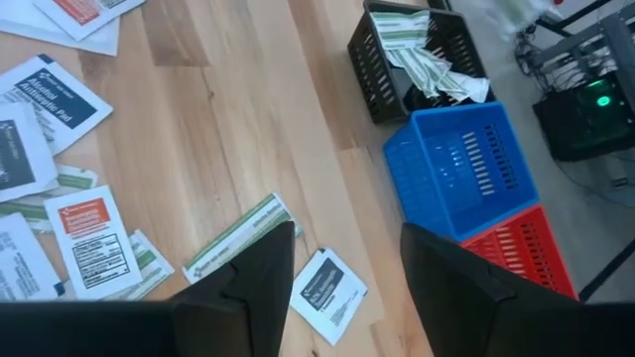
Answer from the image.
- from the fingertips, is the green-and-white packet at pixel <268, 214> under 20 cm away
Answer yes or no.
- yes
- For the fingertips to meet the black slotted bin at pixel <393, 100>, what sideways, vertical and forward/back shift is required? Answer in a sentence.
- I can touch the black slotted bin with my fingertips by moving 5.5 cm to the right, 2.2 cm up and 18.9 cm forward.
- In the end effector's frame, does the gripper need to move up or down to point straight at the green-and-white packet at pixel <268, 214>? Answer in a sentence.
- To aim directly at the green-and-white packet at pixel <268, 214>, the end effector must shift, in its own frame, down.
